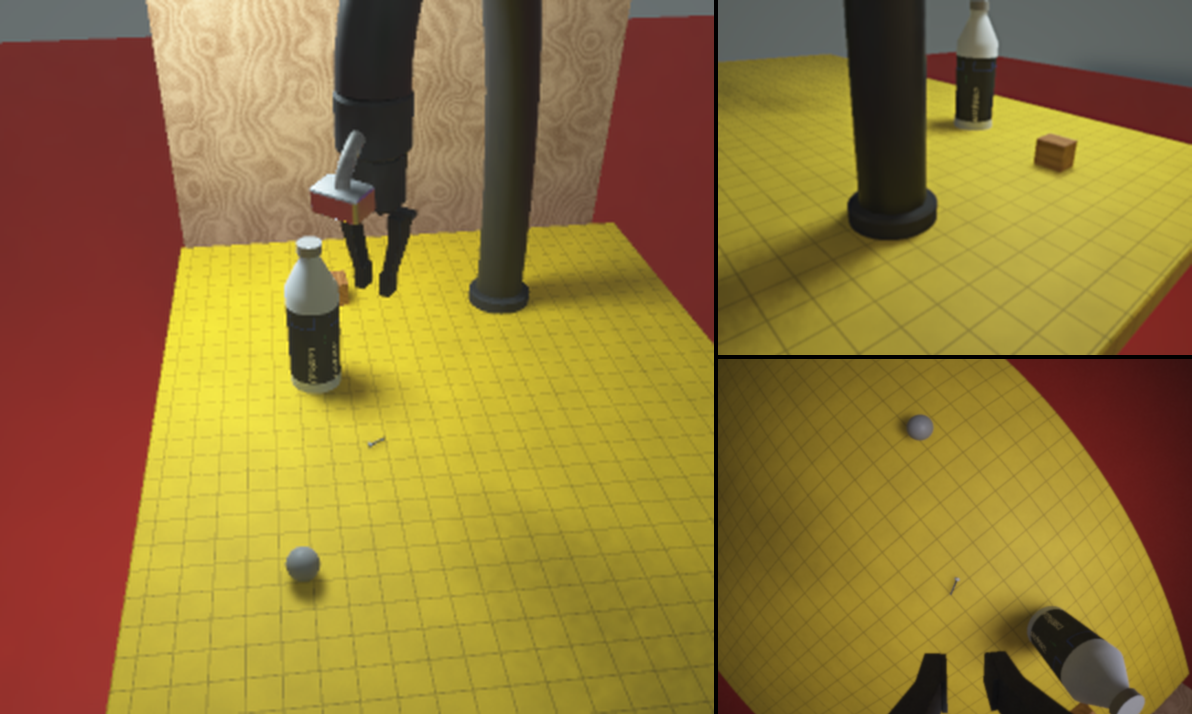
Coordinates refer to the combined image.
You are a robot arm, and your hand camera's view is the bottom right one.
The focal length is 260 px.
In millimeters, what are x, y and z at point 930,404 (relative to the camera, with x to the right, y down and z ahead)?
(-32, -179, 325)

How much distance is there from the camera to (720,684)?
3.079 ft

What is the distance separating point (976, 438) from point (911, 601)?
0.231 metres

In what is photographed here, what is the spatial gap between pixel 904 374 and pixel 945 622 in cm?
35.1

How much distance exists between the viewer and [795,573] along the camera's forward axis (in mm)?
326

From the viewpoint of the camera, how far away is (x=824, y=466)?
32.2cm

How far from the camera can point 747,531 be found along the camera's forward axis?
0.319 m

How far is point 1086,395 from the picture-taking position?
3.181ft

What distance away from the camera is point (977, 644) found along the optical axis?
0.342 metres

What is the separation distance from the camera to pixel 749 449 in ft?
1.027

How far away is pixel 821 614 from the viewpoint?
0.330 m

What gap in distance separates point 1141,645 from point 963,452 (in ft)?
1.443

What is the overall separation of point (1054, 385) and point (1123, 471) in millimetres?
483

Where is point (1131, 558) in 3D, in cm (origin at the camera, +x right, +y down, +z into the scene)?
(27.8, 3.0, 34.9)
